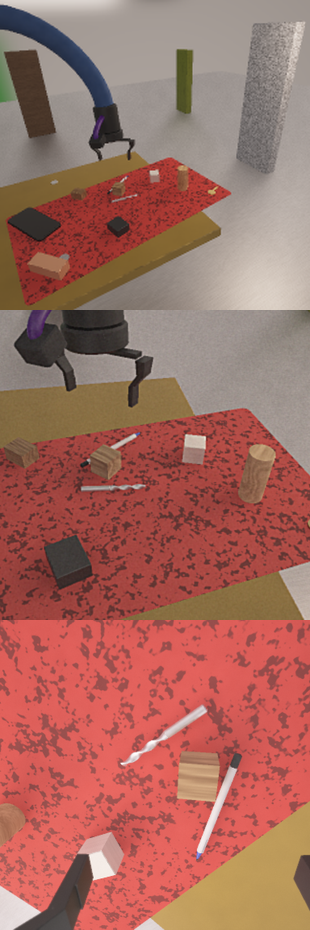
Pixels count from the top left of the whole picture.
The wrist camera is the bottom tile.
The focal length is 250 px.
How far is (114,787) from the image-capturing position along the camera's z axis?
0.244m

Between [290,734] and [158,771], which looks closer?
[290,734]

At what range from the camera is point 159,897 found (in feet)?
0.956

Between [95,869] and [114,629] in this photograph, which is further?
[95,869]

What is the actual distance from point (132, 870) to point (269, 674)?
0.768ft

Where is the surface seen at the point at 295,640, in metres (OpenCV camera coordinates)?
(0.100, -0.095, 0.173)

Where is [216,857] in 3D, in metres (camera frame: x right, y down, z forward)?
(0.063, 0.086, 0.257)

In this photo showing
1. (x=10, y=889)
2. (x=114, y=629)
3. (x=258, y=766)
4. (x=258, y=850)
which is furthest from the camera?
(x=10, y=889)

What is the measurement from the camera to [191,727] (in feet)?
0.688

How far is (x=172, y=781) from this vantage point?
23.2 centimetres

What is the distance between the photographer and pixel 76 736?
9.06 inches

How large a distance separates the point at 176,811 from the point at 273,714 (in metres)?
0.120

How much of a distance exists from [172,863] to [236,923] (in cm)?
11.2

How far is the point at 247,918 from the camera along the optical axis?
0.283 m

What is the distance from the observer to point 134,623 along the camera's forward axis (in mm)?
187

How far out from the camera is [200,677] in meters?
0.193

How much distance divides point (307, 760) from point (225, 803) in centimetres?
7.9
